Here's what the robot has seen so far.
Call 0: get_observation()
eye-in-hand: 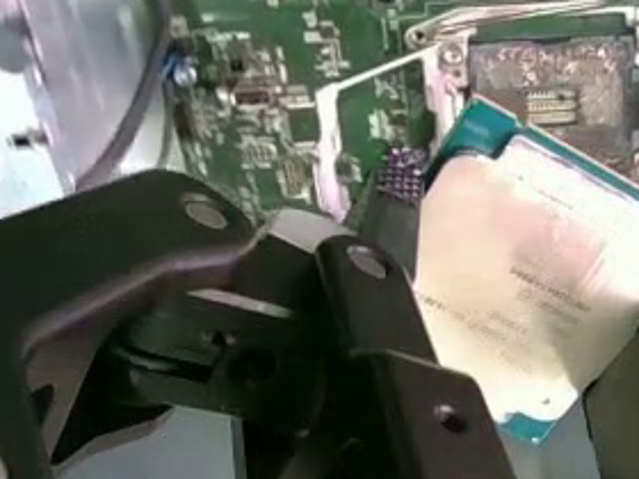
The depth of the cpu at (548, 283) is 5.6 inches.
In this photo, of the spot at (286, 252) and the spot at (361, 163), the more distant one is the spot at (361, 163).
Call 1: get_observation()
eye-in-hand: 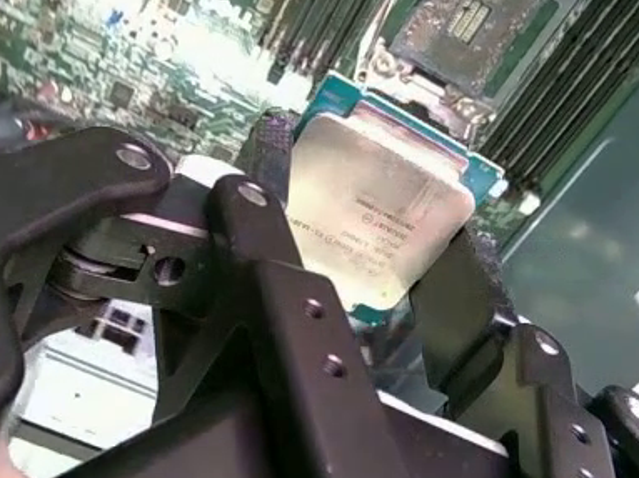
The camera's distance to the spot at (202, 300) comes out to 4.2 inches.
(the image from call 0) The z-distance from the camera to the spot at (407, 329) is 4.0 inches.
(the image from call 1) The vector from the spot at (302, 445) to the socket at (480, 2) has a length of 11.1 inches.
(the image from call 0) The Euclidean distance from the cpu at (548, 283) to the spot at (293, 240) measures 1.8 inches.
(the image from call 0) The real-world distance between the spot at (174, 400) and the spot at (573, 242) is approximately 2.7 inches.
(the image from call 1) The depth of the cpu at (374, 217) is 5.8 inches.
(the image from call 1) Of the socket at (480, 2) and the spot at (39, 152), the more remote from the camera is the socket at (480, 2).
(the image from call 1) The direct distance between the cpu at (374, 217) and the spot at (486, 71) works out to 7.9 inches.
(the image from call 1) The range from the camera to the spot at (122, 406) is 13.4 inches.
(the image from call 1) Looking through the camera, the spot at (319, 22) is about 12.2 inches away.
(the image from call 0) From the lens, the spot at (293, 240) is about 4.8 inches away.
